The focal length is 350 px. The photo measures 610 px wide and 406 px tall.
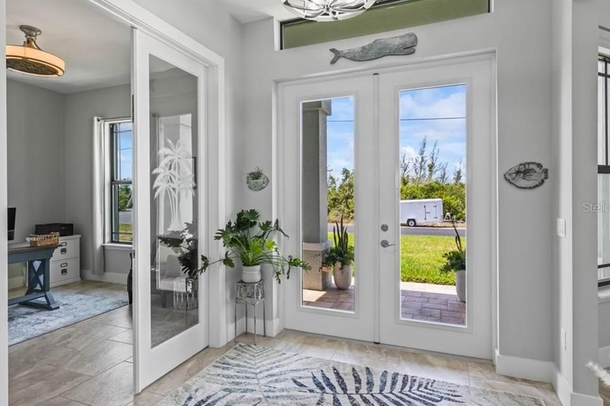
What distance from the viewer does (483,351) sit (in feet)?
9.03

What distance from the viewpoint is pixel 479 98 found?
2728mm

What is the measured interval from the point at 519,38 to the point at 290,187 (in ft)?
6.82

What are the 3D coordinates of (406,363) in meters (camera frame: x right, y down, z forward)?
(0.77, 1.23, 2.69)

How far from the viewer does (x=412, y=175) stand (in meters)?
2.93

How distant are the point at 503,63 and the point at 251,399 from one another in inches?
113

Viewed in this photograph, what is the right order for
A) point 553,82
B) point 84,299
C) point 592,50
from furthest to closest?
1. point 84,299
2. point 553,82
3. point 592,50

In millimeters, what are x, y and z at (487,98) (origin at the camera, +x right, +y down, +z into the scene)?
(1389, -793, 2706)

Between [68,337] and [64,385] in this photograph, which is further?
[68,337]

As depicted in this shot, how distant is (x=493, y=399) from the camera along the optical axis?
2.22 metres

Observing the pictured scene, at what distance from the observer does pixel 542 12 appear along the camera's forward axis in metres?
2.44

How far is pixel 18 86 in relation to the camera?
4.97 m

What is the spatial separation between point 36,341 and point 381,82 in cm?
380

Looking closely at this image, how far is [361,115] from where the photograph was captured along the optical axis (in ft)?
10.0

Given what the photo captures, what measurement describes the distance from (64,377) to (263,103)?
2674mm

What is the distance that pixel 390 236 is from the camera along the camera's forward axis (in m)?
2.99

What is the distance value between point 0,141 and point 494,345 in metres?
3.30

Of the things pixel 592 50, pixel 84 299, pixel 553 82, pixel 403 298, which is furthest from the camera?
pixel 84 299

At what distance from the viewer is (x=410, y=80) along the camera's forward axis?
9.54 ft

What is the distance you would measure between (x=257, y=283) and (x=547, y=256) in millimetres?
2195

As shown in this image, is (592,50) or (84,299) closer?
(592,50)

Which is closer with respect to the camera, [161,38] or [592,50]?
[592,50]

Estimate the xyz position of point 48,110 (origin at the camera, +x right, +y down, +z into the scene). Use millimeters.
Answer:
(-3892, -1406, 5346)
